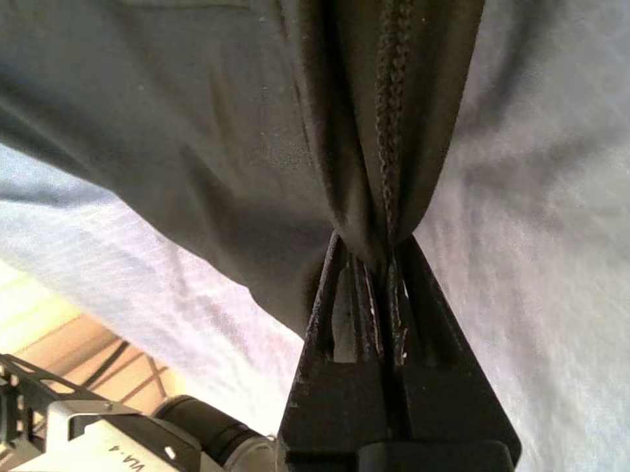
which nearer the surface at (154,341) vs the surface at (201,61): The surface at (201,61).
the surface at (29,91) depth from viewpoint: 23.1 cm.
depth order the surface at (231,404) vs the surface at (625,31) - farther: The surface at (231,404).
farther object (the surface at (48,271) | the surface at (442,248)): The surface at (48,271).
